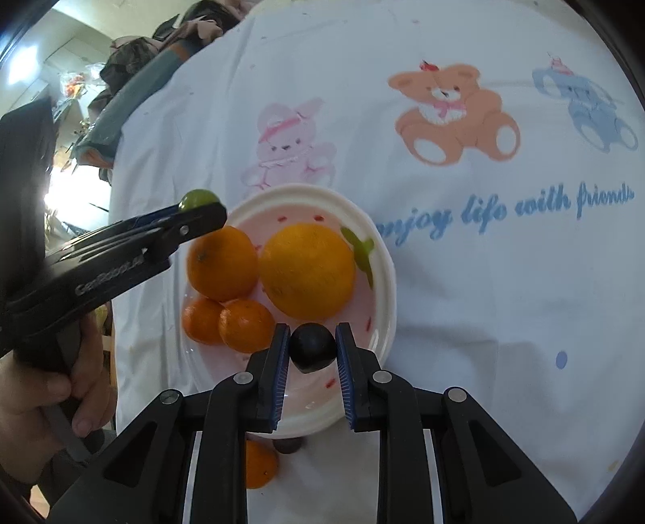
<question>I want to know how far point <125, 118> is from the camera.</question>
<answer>334 millimetres</answer>
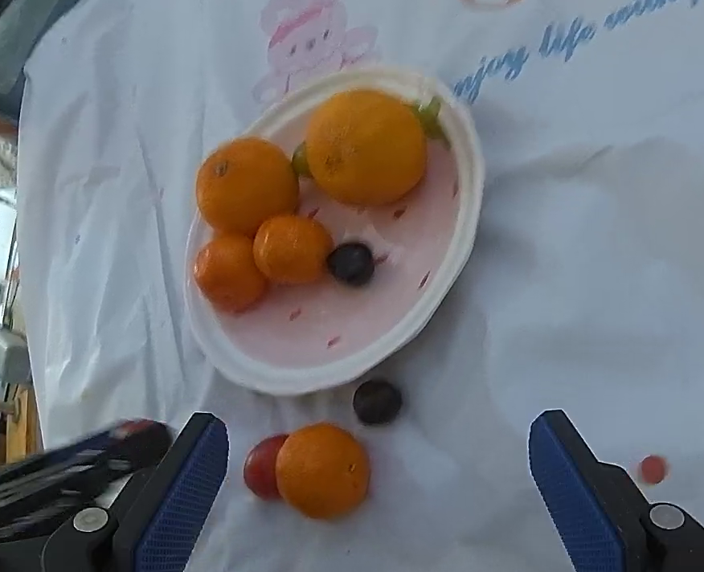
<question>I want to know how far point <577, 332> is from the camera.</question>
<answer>179 millimetres</answer>
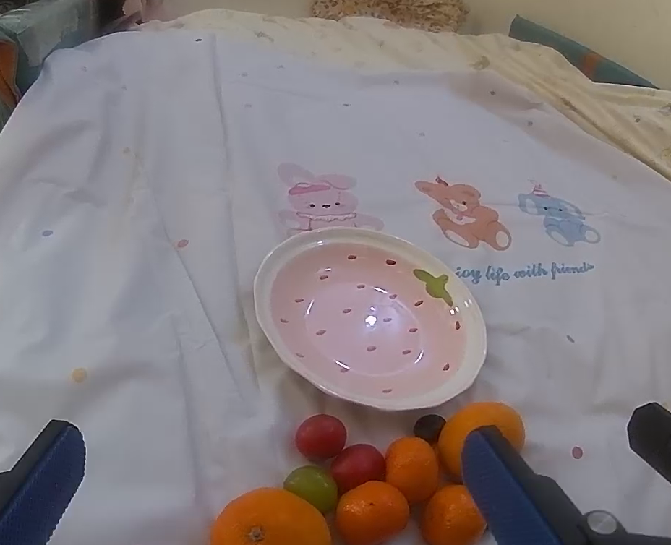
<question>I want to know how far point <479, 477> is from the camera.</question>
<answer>99 millimetres</answer>
